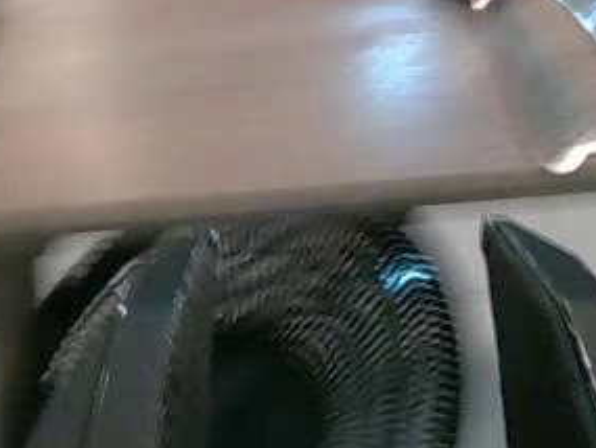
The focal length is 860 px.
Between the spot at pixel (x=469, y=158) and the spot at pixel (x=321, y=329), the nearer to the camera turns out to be the spot at pixel (x=469, y=158).
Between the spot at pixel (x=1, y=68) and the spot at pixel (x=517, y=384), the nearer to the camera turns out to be the spot at pixel (x=517, y=384).
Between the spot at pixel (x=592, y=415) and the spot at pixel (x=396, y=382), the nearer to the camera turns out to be the spot at pixel (x=592, y=415).
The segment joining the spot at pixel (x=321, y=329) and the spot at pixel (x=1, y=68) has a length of 25.9 cm.
